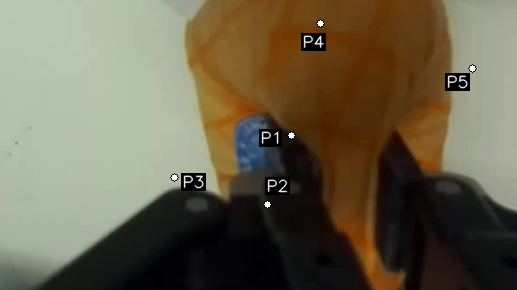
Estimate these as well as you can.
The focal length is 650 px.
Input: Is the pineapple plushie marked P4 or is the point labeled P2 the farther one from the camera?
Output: The pineapple plushie marked P4
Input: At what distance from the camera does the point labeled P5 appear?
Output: 0.217m
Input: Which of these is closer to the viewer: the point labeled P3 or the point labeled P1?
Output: The point labeled P1
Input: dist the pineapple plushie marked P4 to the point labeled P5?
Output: 0.088m
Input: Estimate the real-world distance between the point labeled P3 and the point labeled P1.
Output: 0.119m
